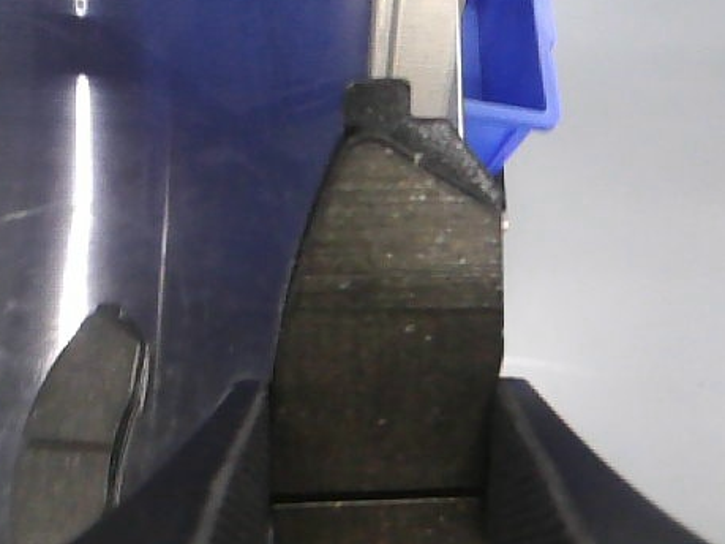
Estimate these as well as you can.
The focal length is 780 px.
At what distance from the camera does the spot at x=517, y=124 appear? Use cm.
Looks like 90.9 cm.
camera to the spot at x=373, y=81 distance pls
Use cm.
13.1 cm, roughly.
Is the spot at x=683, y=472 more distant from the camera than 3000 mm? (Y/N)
N
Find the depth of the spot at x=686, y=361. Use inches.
Roughly 47.2 in.
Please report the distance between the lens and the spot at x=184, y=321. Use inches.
Its depth is about 13.0 in.
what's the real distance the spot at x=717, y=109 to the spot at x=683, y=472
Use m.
They're about 0.638 m apart.
